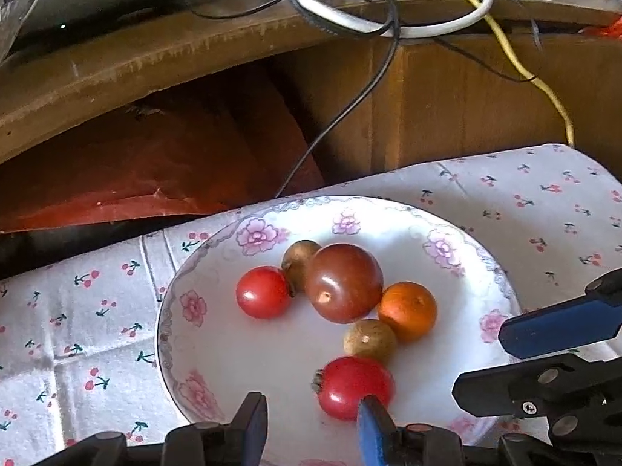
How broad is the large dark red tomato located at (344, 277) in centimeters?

4.0 centimeters

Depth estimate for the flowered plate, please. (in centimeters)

22.9 centimeters

